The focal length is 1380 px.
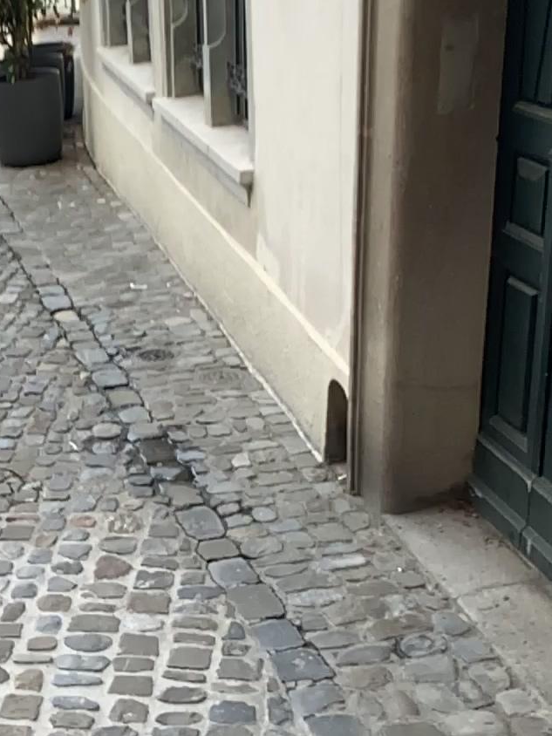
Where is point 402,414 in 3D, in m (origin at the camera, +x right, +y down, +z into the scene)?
(0.33, 0.12, 3.69)

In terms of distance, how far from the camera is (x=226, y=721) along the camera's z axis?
2.81m

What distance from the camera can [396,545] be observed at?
359 centimetres

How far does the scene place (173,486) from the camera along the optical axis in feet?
13.0

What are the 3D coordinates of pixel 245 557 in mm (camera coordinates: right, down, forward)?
(-77, 487, 3533)

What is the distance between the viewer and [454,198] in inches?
137

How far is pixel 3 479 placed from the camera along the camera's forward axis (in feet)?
13.1

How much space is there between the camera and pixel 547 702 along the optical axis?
9.47 ft

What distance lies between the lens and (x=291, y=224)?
14.5 ft

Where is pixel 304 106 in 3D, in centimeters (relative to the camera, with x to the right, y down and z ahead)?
(8, -79, 429)

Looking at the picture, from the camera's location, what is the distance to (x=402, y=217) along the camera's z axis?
139 inches

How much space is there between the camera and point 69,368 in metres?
4.93
